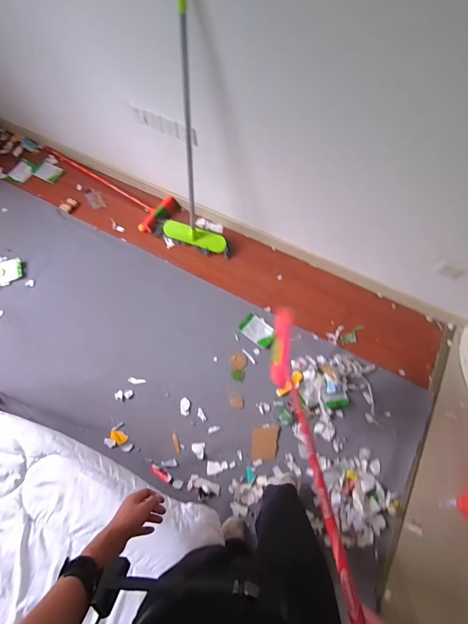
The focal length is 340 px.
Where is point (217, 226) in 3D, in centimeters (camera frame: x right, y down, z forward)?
(-9.4, -47.9, 189.5)

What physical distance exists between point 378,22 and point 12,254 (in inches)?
77.13

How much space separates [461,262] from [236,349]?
3.396 feet

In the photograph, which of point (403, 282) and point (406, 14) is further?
point (403, 282)

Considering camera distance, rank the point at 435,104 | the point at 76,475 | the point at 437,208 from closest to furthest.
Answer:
the point at 76,475
the point at 435,104
the point at 437,208

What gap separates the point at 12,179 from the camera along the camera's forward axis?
196.7cm

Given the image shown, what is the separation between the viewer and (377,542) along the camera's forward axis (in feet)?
4.30

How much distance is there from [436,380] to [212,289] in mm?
1148

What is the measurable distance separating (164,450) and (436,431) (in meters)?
1.17

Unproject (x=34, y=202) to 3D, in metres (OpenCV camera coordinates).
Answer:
(-1.137, -0.623, 1.921)

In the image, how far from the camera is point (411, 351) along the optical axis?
1.61 m

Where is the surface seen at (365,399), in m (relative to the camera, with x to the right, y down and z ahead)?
(0.597, 0.395, 1.530)

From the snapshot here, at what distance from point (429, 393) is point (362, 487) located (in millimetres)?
507

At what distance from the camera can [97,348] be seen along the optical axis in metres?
1.65

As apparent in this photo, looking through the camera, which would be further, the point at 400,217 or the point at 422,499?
the point at 400,217

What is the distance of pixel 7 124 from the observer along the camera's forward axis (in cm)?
203.1

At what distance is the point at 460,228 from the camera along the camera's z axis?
4.466ft

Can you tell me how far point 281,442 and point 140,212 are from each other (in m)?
1.41

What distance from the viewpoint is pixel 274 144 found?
1.56 m

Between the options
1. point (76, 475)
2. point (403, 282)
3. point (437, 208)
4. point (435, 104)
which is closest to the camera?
point (76, 475)

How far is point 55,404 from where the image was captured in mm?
1534

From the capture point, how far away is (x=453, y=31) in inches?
44.83
